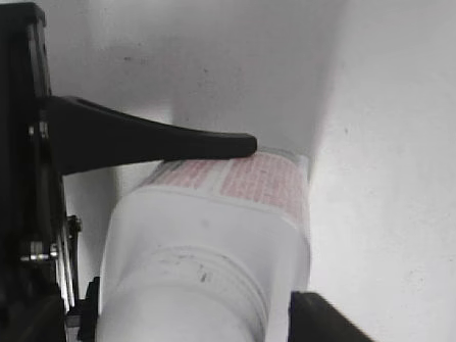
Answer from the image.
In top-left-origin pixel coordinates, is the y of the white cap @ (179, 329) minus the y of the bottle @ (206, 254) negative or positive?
positive
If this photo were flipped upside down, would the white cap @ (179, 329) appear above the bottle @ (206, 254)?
yes
